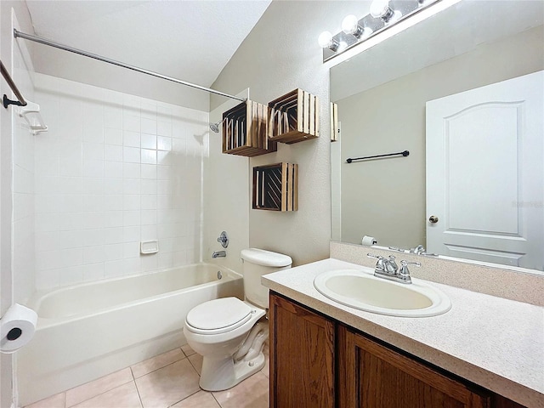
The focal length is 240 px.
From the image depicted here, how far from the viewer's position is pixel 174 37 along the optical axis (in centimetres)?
201

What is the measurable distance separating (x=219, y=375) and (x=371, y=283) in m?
1.10

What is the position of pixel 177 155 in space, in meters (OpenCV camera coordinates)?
(-1.00, -0.51, 2.54)

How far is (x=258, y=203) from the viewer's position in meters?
1.82

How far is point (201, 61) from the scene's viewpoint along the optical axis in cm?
231

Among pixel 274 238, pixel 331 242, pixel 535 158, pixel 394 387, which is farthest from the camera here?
pixel 274 238

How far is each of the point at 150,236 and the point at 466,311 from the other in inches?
95.7

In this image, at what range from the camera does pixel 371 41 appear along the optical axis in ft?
4.21

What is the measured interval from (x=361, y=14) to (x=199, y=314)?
1.93 m

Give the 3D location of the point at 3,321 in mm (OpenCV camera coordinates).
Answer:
(-908, 398, 815)

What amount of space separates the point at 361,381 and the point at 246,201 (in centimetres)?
159

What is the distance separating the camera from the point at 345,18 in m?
1.31

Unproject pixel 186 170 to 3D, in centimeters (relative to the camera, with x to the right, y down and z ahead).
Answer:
(-92, -36, 260)

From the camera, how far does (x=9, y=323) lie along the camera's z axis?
822 millimetres

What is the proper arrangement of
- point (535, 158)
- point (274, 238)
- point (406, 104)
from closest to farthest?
point (535, 158) < point (406, 104) < point (274, 238)

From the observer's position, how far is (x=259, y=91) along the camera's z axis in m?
1.98

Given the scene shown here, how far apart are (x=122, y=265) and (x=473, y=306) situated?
2.51 m

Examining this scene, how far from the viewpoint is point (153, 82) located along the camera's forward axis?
234 cm

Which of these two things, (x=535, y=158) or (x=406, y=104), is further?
(x=406, y=104)

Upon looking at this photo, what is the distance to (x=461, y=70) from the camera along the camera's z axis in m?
0.99

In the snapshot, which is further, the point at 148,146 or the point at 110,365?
the point at 148,146

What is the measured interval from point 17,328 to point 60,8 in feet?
6.51

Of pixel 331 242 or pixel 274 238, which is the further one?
pixel 274 238
